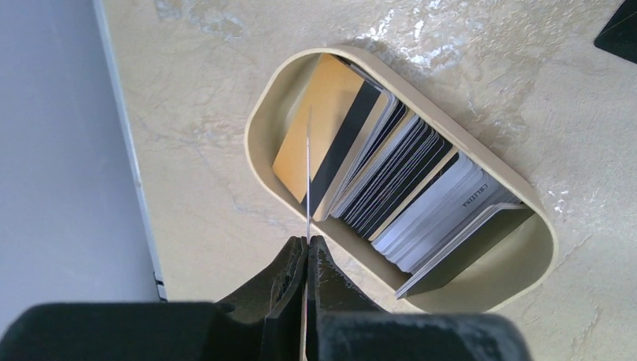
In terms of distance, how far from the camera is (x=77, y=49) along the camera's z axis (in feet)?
0.961

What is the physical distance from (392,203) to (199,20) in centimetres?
18.3

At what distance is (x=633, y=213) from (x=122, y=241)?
45.1 cm

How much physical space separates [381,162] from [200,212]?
19.4 centimetres

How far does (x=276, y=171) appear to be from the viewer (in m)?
0.227

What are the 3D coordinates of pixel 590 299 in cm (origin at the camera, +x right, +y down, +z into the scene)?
(18.4, 8.0, 21.9)

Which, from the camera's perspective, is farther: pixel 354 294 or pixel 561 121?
pixel 561 121

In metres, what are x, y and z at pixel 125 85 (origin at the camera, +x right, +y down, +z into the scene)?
(-0.161, -0.079, 0.285)

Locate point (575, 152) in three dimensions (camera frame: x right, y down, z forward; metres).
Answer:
(0.147, -0.016, 0.188)

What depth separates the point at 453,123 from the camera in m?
0.190

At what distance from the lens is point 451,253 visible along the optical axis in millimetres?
181

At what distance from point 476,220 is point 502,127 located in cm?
6.6

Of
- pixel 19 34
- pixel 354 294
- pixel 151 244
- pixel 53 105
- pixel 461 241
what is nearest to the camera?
pixel 354 294

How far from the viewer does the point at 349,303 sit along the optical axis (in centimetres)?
7.4

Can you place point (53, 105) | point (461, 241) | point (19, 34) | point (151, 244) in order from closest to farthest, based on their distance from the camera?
point (461, 241), point (19, 34), point (53, 105), point (151, 244)

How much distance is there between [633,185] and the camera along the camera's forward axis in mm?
184

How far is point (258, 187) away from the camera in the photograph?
0.920 feet

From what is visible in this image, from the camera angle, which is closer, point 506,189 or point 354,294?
point 354,294

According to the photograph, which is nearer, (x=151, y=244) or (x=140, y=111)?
(x=140, y=111)

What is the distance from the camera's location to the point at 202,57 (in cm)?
24.9

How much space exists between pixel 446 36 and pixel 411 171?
78 mm

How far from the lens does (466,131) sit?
204 millimetres

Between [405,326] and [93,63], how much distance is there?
360mm
